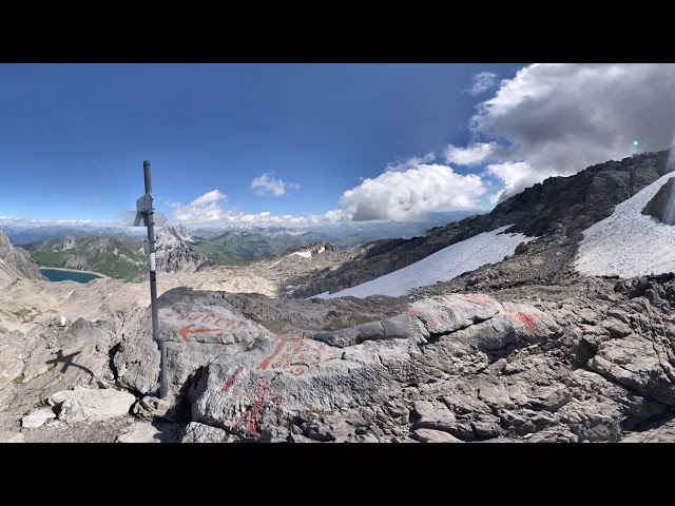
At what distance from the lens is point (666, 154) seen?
2931 centimetres

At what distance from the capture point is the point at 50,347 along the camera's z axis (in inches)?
404

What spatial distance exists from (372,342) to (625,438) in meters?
6.31

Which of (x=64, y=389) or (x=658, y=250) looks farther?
(x=658, y=250)

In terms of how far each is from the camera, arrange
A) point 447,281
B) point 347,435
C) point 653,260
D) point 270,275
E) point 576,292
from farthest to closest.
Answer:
1. point 270,275
2. point 447,281
3. point 653,260
4. point 576,292
5. point 347,435

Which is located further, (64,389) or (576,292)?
(576,292)

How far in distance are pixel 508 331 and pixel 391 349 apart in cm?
322

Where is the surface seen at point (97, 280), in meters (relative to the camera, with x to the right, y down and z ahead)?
(-25.28, 2.94, 34.78)

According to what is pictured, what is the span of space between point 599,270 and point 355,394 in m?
16.4

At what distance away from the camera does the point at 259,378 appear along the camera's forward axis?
6.89m

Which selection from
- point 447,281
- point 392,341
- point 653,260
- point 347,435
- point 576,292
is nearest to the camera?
point 347,435

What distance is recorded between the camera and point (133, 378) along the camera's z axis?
835 centimetres

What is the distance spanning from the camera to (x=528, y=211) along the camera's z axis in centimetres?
3719

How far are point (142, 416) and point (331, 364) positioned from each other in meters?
4.38

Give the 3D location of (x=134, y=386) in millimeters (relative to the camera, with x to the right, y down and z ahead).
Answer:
(-5055, 3322, 8219)

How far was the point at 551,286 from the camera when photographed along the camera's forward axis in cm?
1447

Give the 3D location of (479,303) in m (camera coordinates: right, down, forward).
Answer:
(3.89, 1.38, 9.06)

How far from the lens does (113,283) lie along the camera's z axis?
112 ft

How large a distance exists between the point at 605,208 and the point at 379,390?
27.5m

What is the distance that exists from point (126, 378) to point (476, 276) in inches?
803

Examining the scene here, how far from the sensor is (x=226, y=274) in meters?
50.2

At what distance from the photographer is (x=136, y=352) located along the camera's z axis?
8.86 metres

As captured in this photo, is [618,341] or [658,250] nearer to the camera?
[618,341]
